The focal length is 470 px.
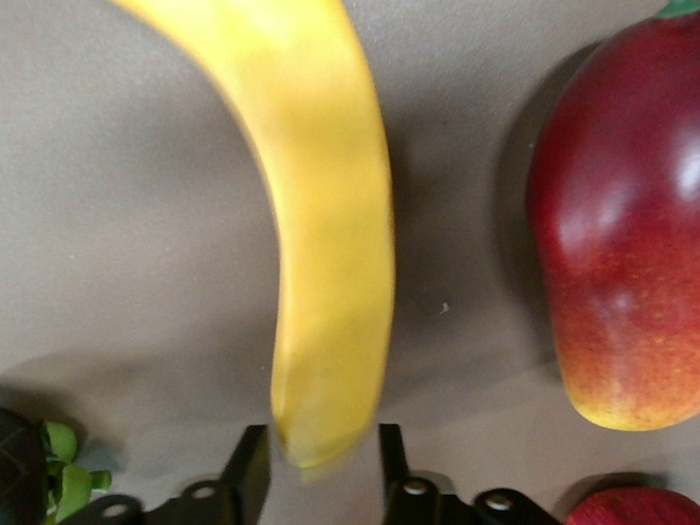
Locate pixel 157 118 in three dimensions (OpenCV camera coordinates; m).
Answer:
(-0.057, -0.043, 0.142)

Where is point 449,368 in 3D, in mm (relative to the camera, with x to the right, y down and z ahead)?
(39, 41, 183)

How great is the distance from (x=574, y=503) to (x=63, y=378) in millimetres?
228

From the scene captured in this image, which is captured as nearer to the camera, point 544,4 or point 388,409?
point 544,4

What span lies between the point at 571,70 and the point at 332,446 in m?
0.139

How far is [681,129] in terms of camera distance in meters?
0.101

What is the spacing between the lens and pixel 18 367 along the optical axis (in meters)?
0.173

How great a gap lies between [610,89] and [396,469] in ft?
0.358

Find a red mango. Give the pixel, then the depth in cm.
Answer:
[642,219], 10.6 cm

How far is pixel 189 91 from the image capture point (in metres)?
0.139

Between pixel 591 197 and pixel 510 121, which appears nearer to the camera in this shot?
pixel 591 197

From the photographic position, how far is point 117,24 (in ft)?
0.430

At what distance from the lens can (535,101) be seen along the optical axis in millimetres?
144

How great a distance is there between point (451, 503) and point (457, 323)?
0.071 metres

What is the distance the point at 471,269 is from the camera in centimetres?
16.6

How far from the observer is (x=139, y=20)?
131 millimetres

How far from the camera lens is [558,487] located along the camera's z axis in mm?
212

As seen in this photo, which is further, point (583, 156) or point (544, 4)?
point (544, 4)
